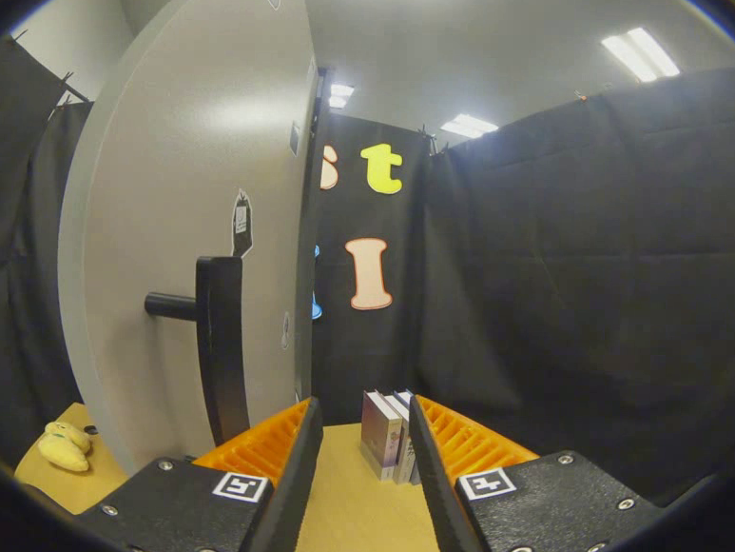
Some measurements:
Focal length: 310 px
(1) Say the depth of the spot at (x=634, y=239).
Solution: The image puts the spot at (x=634, y=239) at a depth of 562mm.
(2) Is the spot at (x=370, y=353) nearer to the point the photo was taken from than the spot at (x=482, y=301)?
Solution: no
(3) Please verify whether the lens is less than 500mm from the spot at (x=576, y=341).
Solution: no
(4) Which object has the greater depth, the spot at (x=337, y=213) or the spot at (x=520, y=239)?
Solution: Of the spot at (x=337, y=213) and the spot at (x=520, y=239), the one sitting further away is the spot at (x=337, y=213).
